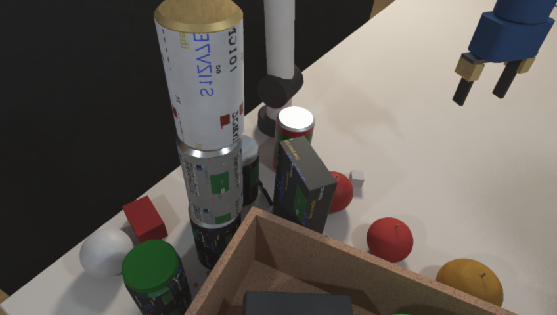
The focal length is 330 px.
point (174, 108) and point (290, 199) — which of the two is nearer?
point (174, 108)

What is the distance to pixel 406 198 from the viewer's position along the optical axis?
1.997 feet

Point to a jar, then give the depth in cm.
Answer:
(156,279), 35.3 cm

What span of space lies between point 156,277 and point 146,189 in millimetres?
631

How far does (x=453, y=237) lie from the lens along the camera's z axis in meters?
0.556

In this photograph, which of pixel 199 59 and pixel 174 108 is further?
pixel 174 108

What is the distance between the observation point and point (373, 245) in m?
0.492

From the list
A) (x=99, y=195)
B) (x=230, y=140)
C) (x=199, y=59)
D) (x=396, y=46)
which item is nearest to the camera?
(x=199, y=59)

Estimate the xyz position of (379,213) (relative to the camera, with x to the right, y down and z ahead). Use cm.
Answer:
(17.8, 9.8, 58.1)

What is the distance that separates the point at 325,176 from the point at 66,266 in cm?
39.5

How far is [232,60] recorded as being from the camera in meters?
0.258

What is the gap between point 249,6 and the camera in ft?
3.116

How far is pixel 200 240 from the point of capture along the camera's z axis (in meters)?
0.431

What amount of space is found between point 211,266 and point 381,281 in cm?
23.1

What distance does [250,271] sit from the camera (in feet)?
1.596

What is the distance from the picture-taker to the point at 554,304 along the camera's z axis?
0.486 m

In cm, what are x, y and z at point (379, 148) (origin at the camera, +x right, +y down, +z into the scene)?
(21.4, -1.9, 70.0)

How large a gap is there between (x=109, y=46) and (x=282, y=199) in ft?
1.546

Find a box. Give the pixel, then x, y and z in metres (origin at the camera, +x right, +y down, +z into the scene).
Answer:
(302, 185), at (0.028, 0.033, 0.388)

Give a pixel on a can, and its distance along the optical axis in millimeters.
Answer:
[203, 69], 250 millimeters
